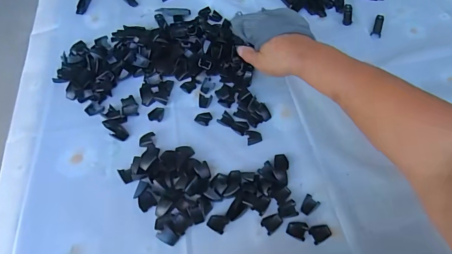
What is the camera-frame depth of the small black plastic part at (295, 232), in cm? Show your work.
Edge pixels: (287, 225), (307, 231)
Real size across the line of sight ~ 2.4 cm
Size in pixels = sqrt((307 - 287)**2 + (231 - 225)**2) = 21 px
Focal length ~ 300 px
Depth = focal length * real size / size in pixels = 300 * 2.4 / 21 = 34.3 cm
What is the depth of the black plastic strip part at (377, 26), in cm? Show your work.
Edge pixels: (380, 14), (375, 35)
Real size across the line of sight ~ 4.1 cm
Size in pixels = sqrt((380 - 375)**2 + (35 - 14)**2) = 22 px
Depth = focal length * real size / size in pixels = 300 * 4.1 / 22 = 55.9 cm
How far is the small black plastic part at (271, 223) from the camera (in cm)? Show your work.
Edge pixels: (264, 228), (279, 216)
Real size across the line of sight ~ 2.3 cm
Size in pixels = sqrt((279 - 264)**2 + (228 - 216)**2) = 19 px
Depth = focal length * real size / size in pixels = 300 * 2.3 / 19 = 36.3 cm
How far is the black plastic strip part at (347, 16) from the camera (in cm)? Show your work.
Edge pixels: (347, 4), (347, 25)
Real size across the line of sight ~ 4.2 cm
Size in pixels = 25 - 4 = 21 px
Depth = focal length * real size / size in pixels = 300 * 4.2 / 21 = 60.0 cm
